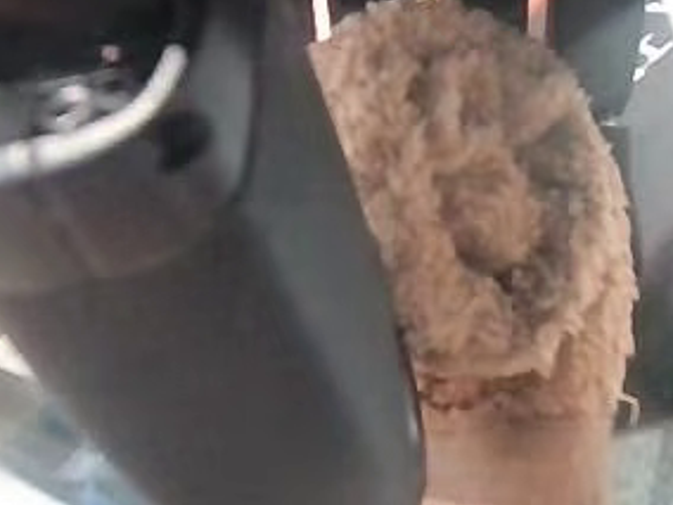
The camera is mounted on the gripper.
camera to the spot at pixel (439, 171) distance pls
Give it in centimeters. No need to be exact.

9 cm

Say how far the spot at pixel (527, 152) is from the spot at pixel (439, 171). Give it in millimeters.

13 mm

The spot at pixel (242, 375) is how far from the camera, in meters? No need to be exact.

0.07 m

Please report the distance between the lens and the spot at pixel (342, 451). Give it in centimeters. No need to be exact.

8 cm

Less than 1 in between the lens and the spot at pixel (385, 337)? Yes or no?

No

